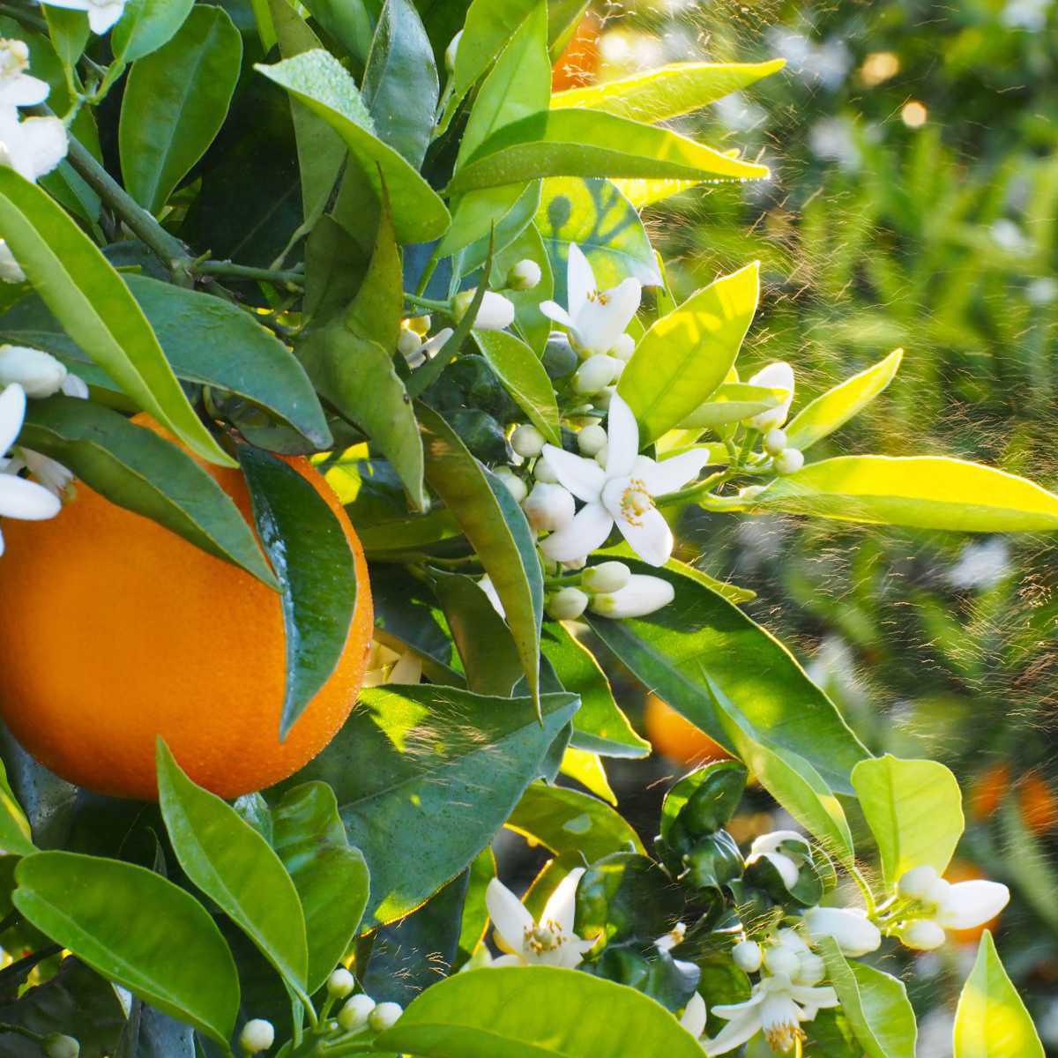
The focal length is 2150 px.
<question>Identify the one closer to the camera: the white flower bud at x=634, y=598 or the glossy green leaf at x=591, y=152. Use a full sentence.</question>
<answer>From the camera's viewpoint, the closer of the white flower bud at x=634, y=598 and the glossy green leaf at x=591, y=152 is the glossy green leaf.</answer>
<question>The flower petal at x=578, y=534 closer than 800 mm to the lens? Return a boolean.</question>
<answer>True</answer>
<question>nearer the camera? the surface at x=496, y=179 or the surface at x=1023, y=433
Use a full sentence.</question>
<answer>Comparing the surface at x=496, y=179 and the surface at x=1023, y=433, the smaller distance from the camera belongs to the surface at x=496, y=179.</answer>
